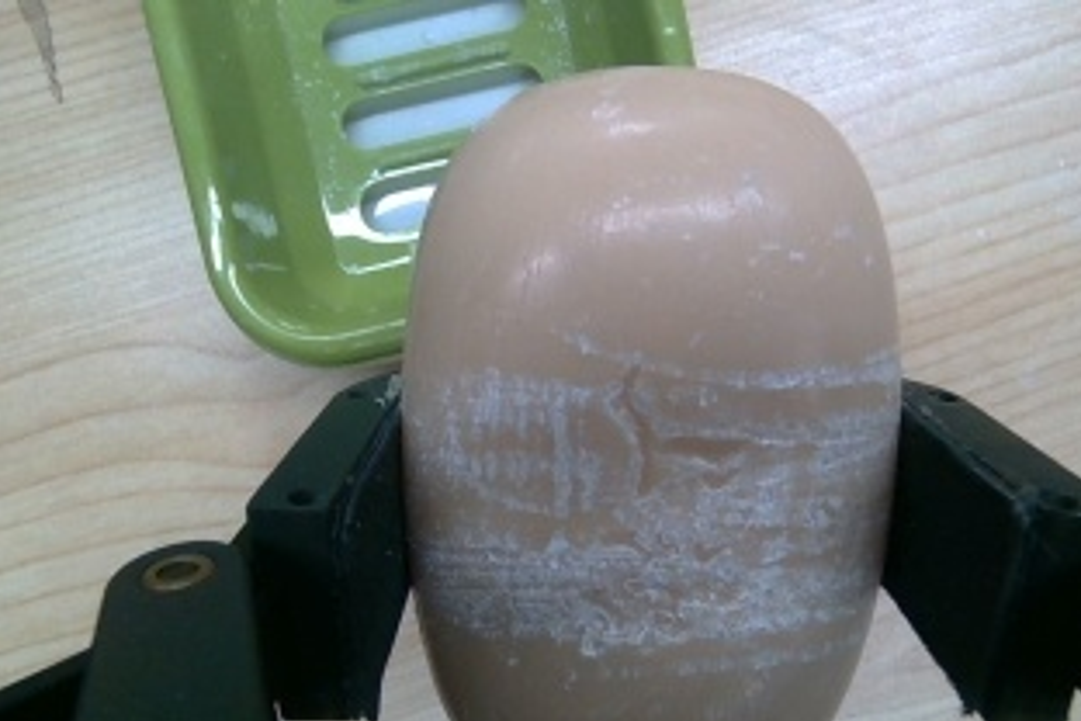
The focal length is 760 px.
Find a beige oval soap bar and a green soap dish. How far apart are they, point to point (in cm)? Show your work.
Beige oval soap bar: at (653, 372), depth ≈ 6.8 cm
Green soap dish: at (334, 95), depth ≈ 16.3 cm
Gap in the image plane ≈ 8.8 cm
Depth gap = 16.3 − 6.8 = 9.5 cm
Straight-line distance = √(gap in the image plane² + depth gap²) = √(8.8² + 9.5²) = 12.9 cm
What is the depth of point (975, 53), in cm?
16.8
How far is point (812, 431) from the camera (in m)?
0.072
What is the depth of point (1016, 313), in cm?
17.4
